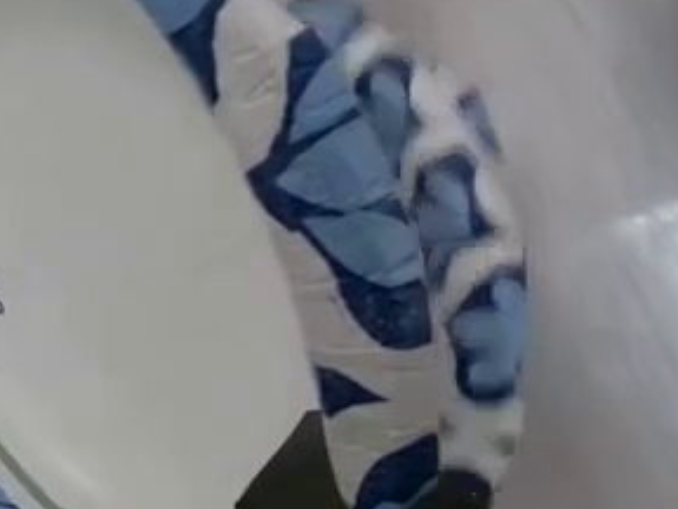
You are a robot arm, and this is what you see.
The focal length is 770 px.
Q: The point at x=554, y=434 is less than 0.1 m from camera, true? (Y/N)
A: N.
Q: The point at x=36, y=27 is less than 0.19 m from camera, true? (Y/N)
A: Y.
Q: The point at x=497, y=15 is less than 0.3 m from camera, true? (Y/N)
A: Y.
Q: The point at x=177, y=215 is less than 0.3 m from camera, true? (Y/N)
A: Y.
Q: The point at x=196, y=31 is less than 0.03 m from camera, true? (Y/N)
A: N.
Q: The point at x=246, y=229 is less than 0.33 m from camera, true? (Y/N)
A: Y.
